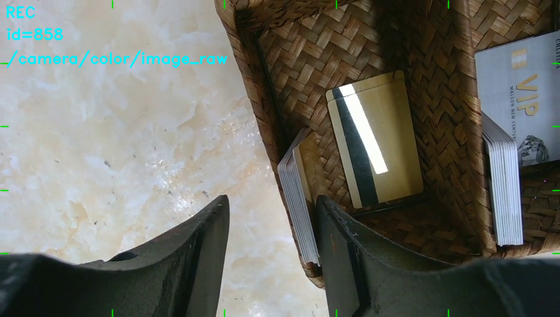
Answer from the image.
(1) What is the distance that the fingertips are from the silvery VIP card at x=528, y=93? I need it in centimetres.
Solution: 17.8
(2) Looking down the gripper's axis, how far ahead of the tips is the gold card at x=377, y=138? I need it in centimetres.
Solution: 5.8
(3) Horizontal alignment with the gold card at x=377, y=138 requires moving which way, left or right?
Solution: right
